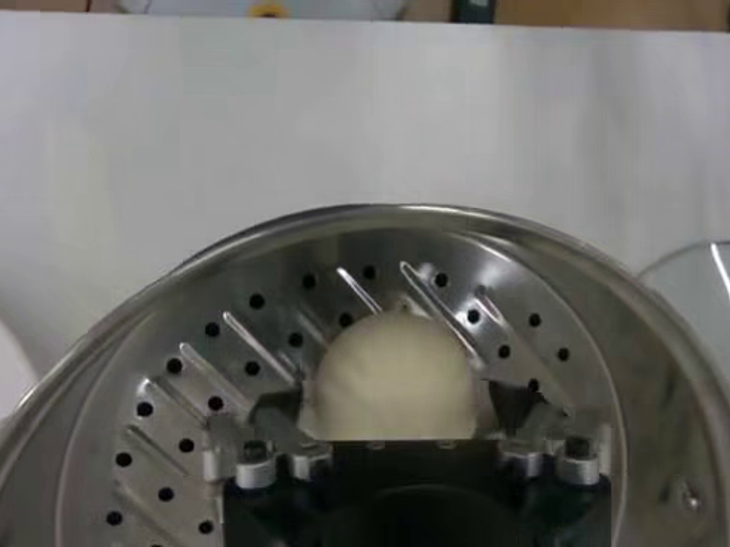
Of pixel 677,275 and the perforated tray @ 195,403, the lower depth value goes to the perforated tray @ 195,403.
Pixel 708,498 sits 0.204 metres from the camera.
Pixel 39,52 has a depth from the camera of 0.325 metres.
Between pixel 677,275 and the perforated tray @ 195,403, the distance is 0.409 metres.
